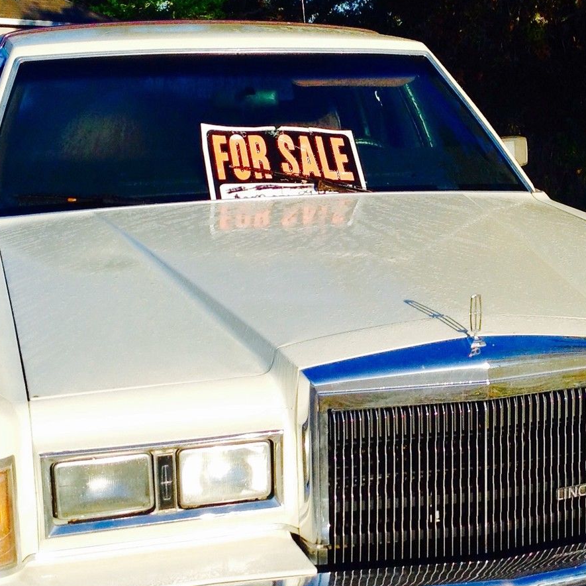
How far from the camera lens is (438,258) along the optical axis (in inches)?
117

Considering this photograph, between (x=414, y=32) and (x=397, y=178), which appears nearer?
(x=397, y=178)

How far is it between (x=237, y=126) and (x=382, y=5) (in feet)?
26.9

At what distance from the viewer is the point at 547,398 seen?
2.39m

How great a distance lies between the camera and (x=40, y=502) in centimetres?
229

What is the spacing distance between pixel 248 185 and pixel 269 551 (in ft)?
5.47

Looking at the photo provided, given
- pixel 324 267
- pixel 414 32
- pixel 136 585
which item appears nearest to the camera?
pixel 136 585

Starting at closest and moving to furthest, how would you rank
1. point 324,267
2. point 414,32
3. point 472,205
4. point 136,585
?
point 136,585 < point 324,267 < point 472,205 < point 414,32

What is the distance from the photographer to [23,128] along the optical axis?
3789 mm

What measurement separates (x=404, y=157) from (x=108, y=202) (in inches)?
43.1

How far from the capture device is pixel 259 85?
12.9 feet

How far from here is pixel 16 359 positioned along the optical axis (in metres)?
2.46

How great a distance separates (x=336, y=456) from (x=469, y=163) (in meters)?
2.00

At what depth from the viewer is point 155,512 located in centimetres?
235

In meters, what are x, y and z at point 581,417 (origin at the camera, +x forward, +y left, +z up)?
(2.42, -0.63, -0.27)

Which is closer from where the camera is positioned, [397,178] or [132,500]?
[132,500]

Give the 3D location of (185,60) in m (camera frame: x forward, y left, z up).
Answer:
(3.96, 0.38, 0.82)

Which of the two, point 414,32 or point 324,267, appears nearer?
point 324,267

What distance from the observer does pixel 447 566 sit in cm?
238

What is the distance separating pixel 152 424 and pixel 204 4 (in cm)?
3252

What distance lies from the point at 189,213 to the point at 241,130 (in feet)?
1.47

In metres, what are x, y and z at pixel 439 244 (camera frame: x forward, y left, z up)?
(3.12, -0.41, 0.14)

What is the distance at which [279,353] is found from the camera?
7.89 feet
